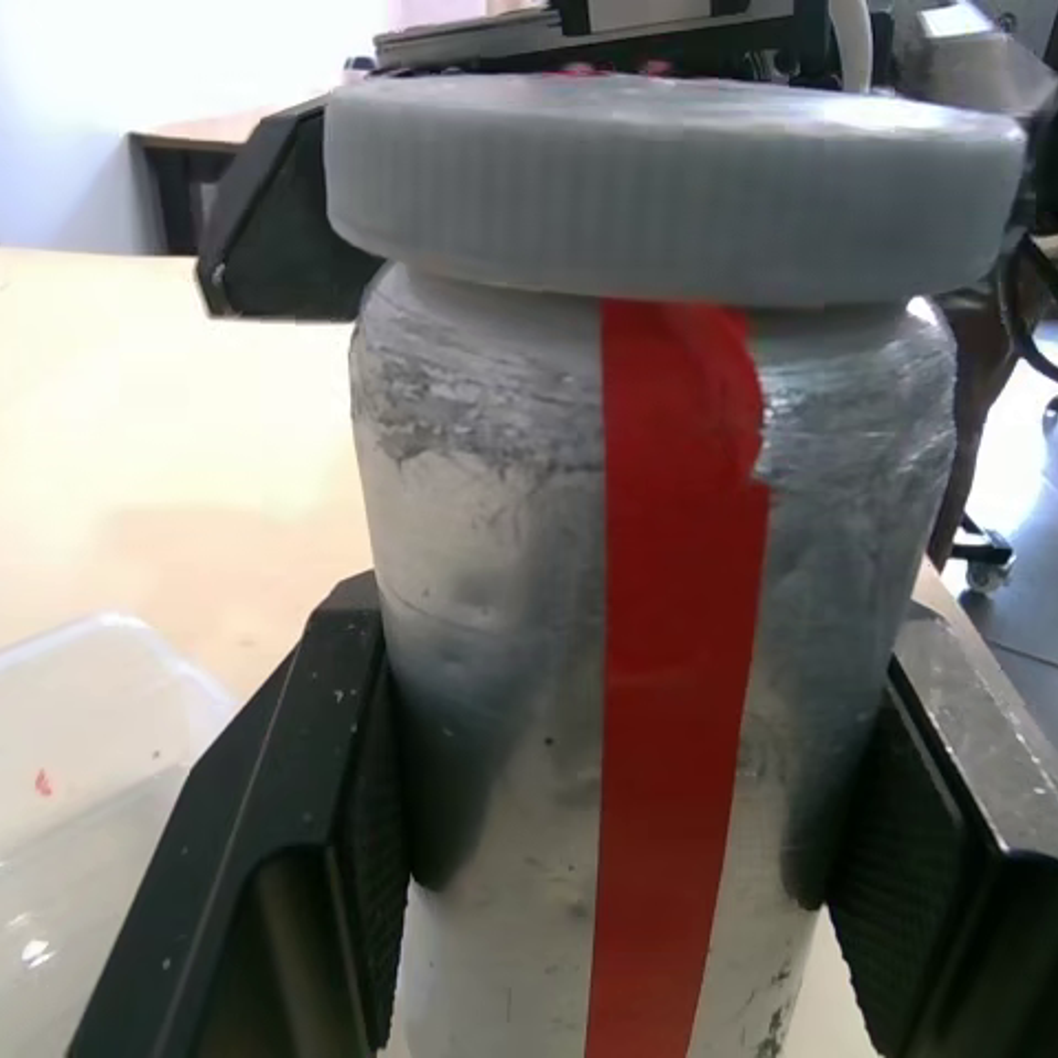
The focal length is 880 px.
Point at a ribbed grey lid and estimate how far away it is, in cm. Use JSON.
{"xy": [715, 210], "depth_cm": 5.3}
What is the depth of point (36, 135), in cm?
85.4
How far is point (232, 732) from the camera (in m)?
0.067
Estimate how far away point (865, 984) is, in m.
0.073
